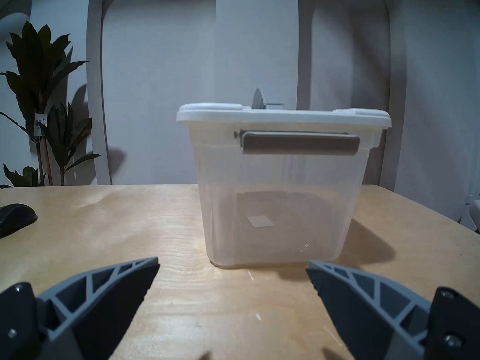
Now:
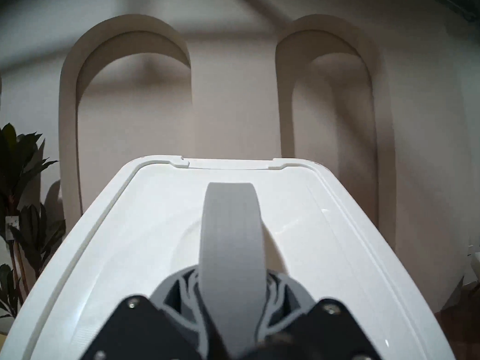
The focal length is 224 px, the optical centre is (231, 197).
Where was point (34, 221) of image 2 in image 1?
[61, 119]
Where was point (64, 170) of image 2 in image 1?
[90, 76]
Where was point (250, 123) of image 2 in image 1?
[270, 36]
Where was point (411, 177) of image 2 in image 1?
[419, 109]
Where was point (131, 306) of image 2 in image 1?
on the gripper
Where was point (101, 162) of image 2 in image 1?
[124, 72]
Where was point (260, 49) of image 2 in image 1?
out of view
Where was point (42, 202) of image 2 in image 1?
[69, 103]
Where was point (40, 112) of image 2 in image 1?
[69, 23]
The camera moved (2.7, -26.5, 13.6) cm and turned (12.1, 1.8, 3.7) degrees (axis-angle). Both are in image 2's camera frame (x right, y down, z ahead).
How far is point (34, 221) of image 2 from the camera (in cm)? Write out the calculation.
In image 1: (61, 119)
Lens distortion: too large to triangulate
Estimated depth ≈ 109.1 cm
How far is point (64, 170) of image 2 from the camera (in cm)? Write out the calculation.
In image 1: (90, 76)
Lens distortion: too large to triangulate
Estimated depth ≈ 124.6 cm
